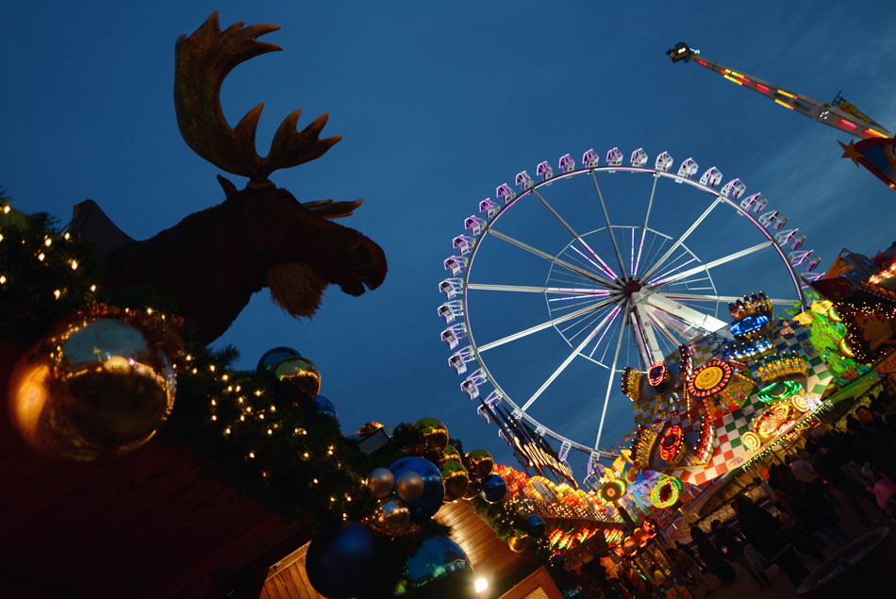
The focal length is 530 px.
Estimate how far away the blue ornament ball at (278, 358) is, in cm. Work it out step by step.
Edges: (256, 372), (295, 349)
Physical span ≈ 31.8 cm
Span in pixels = √((295 − 256)² + (372 − 349)²) = 45 px
Distance = focal length × physical span / span in pixels = 530 × 31.8 / 45 = 374.5 cm
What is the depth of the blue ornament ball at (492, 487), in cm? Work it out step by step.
Edges: (494, 473), (494, 503)
Physical span ≈ 32.4 cm
Span in pixels = 503 − 473 = 30 px
Distance = focal length × physical span / span in pixels = 530 × 32.4 / 30 = 572.4 cm
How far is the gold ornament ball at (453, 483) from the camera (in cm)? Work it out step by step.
Edges: (451, 459), (456, 500)
Physical span ≈ 34.6 cm
Span in pixels = √((456 − 451)² + (500 − 459)²) = 41 px
Distance = focal length × physical span / span in pixels = 530 × 34.6 / 41 = 447.3 cm
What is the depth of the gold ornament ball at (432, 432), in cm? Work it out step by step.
Edges: (424, 417), (444, 449)
Physical span ≈ 31.6 cm
Span in pixels = √((444 − 424)² + (449 − 417)²) = 38 px
Distance = focal length × physical span / span in pixels = 530 × 31.6 / 38 = 440.7 cm
